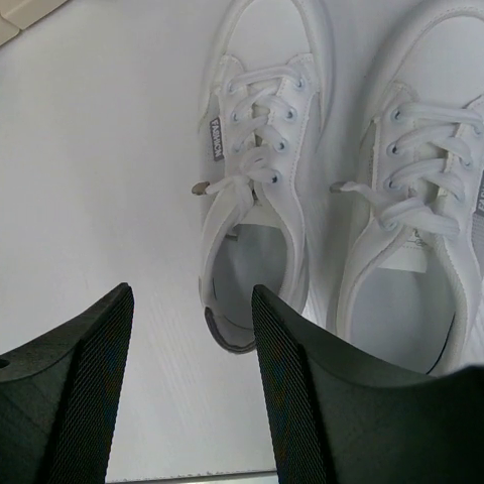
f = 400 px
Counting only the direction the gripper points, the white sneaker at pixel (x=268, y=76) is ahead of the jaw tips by 13.0 cm.
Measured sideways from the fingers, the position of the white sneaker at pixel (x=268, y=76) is 4.2 cm right.
